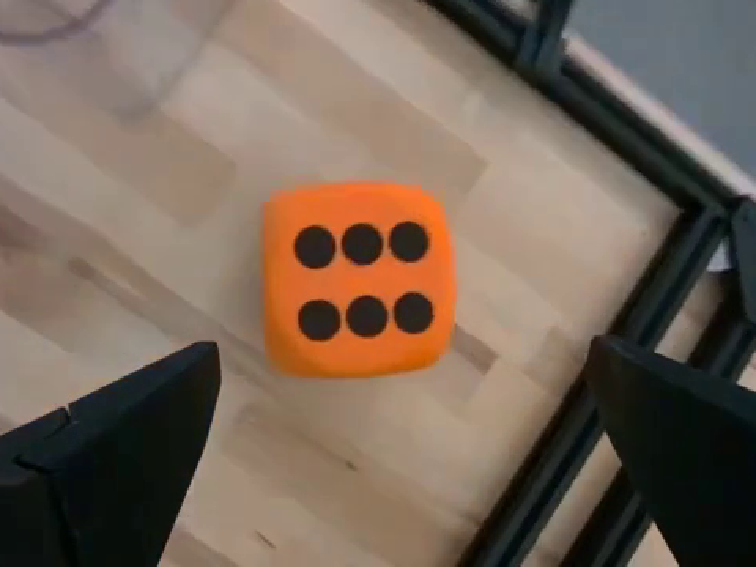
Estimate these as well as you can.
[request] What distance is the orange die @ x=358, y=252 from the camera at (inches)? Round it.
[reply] 8
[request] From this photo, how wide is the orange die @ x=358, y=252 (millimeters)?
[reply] 76
